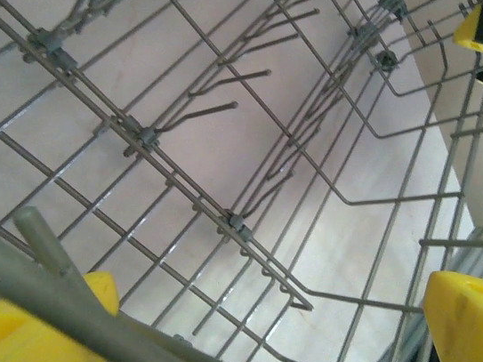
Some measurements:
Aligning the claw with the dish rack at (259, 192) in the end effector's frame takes 0.4 inches left and 4.3 inches down.
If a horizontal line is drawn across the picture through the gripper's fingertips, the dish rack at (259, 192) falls above it.
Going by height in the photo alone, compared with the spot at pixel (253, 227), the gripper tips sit lower.
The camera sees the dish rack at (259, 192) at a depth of 13.8 inches.
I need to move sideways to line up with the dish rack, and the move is 0.4 inches left.
